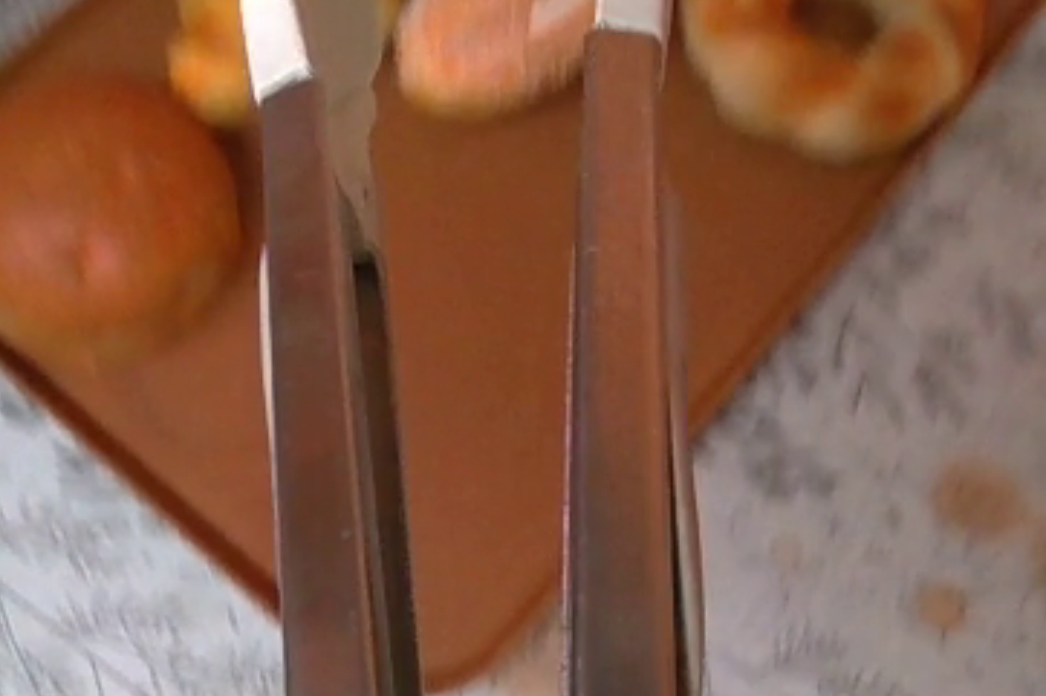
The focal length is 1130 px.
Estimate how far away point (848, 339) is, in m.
0.372
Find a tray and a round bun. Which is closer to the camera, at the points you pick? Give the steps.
Tray: pixel (478, 194), depth ~ 38.5 cm
Round bun: pixel (82, 200), depth ~ 33.2 cm
Comparison: 33.2 < 38.5
Answer: round bun
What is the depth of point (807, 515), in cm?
35.3
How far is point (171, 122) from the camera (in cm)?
35.3
